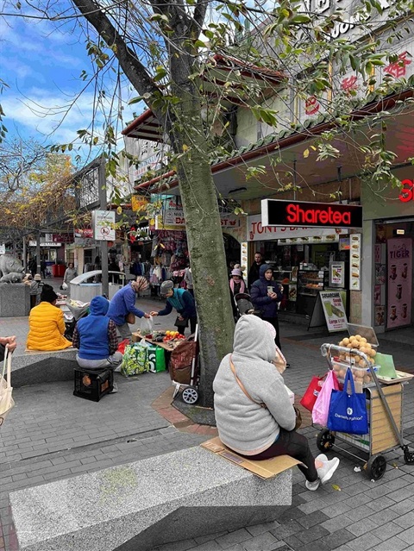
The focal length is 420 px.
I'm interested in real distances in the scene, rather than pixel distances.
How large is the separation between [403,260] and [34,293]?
1172 cm

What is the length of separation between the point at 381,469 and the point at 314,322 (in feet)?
23.1

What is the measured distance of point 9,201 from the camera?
20859mm

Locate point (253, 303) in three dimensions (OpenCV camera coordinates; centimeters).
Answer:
(84, 52, 759)

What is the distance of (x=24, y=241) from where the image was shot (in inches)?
1105

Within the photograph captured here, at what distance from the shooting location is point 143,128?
11.3 meters

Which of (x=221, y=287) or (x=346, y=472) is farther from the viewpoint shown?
(x=221, y=287)

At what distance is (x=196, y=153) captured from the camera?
489 cm

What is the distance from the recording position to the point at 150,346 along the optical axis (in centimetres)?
735

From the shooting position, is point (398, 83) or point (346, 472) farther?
point (398, 83)

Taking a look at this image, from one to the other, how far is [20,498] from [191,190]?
11.3ft

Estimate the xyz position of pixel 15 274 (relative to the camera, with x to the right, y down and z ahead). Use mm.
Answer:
(-6544, -29, 14172)

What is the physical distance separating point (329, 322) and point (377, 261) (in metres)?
1.80

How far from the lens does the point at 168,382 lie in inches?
263

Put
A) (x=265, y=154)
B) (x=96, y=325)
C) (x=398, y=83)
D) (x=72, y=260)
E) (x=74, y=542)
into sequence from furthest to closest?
(x=72, y=260), (x=265, y=154), (x=96, y=325), (x=398, y=83), (x=74, y=542)

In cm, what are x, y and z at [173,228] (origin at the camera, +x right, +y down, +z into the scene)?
(-96, -135, 1206)

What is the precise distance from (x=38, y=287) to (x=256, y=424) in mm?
13218

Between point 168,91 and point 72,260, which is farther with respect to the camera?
point 72,260

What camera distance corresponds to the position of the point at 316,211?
6.80 metres

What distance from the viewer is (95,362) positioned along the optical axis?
592 cm

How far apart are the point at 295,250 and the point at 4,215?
15.9m

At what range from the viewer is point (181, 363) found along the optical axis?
5652 millimetres

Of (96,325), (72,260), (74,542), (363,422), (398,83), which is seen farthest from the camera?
(72,260)
